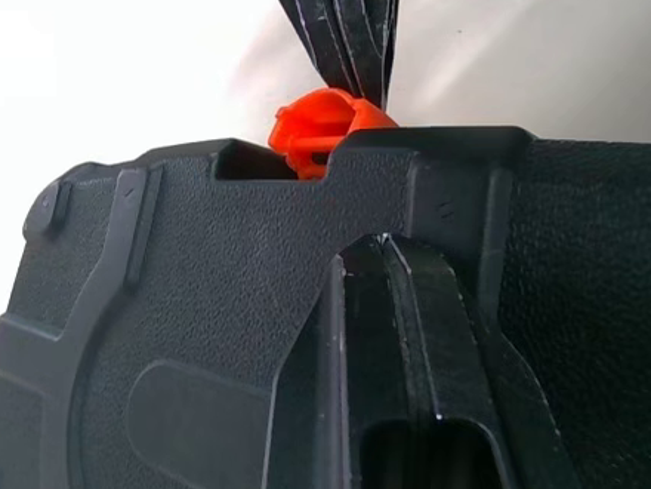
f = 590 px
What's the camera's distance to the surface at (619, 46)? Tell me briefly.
In this image, the depth of the surface at (619, 46) is roughly 5.2in.
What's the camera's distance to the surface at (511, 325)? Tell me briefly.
In this image, the depth of the surface at (511, 325) is roughly 3.5in.
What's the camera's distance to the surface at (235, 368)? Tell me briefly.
In this image, the depth of the surface at (235, 368) is roughly 4.3in.
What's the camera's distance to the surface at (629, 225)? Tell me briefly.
In this image, the depth of the surface at (629, 225) is roughly 3.3in.
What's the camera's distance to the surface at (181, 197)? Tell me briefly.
In this image, the depth of the surface at (181, 197) is roughly 5.1in.
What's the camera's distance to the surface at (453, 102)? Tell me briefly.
In this image, the depth of the surface at (453, 102) is roughly 6.0in.
